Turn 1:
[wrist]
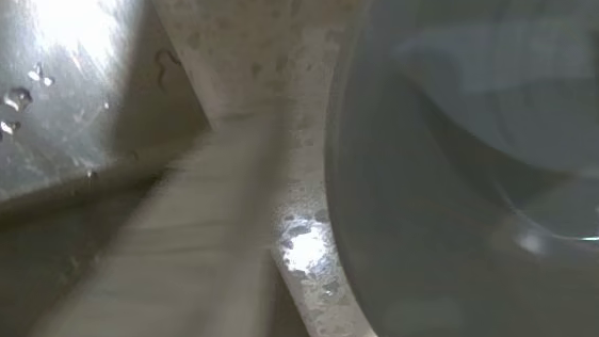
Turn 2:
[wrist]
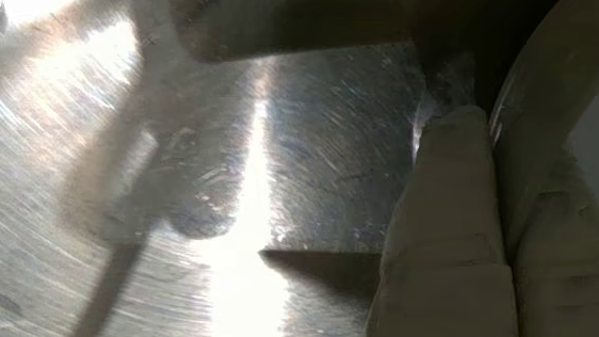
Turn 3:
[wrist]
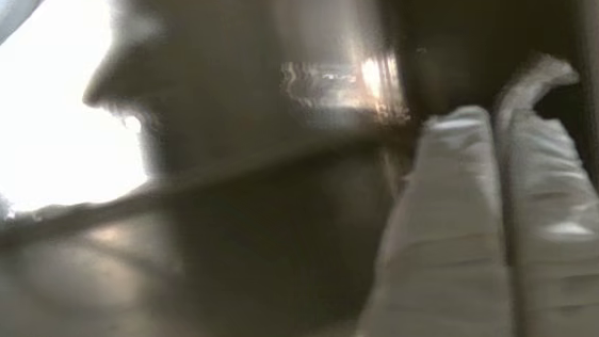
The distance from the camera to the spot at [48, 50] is 0.399 m.
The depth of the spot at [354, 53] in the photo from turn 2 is 0.141 m.
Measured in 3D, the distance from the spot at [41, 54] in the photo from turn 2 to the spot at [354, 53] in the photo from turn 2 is 0.059 m.
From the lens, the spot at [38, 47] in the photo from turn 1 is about 0.360 m away.
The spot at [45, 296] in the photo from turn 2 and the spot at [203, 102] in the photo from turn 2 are 0.058 m apart.
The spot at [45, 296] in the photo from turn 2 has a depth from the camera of 0.162 m.
